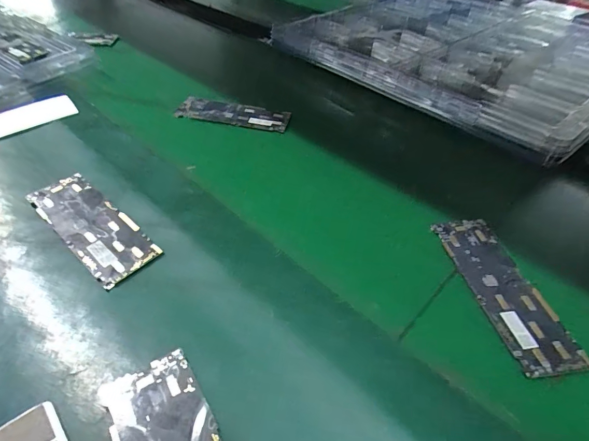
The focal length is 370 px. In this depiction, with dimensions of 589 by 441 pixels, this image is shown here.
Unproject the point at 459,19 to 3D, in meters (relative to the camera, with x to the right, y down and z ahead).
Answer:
(0.272, -0.335, 0.627)

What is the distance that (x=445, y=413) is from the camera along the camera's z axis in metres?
0.189

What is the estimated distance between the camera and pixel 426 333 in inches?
9.10

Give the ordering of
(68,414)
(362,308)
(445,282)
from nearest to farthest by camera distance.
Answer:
1. (68,414)
2. (362,308)
3. (445,282)

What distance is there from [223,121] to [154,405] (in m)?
0.297

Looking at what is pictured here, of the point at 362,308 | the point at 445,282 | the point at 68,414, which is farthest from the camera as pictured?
the point at 445,282

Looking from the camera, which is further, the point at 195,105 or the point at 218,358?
the point at 195,105

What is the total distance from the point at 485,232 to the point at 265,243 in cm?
17.2

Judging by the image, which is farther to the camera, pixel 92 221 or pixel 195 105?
pixel 195 105

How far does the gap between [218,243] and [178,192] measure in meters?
0.064

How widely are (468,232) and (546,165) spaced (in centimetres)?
13.6

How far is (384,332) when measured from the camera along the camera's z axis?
224mm

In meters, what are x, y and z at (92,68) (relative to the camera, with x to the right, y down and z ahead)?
(-0.259, -0.194, 0.458)

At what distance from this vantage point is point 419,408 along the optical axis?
19.1cm

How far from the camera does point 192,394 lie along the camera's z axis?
19.0cm

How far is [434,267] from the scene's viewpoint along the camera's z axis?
0.275 m

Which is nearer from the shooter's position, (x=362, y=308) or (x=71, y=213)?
(x=362, y=308)

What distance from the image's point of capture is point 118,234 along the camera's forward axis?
0.867 feet

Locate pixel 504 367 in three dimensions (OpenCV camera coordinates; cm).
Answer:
(12.0, 8.5, 21.9)

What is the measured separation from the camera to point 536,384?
0.215 m

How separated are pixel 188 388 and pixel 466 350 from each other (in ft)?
0.529

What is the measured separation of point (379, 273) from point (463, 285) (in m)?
0.058

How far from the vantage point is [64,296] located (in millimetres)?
233
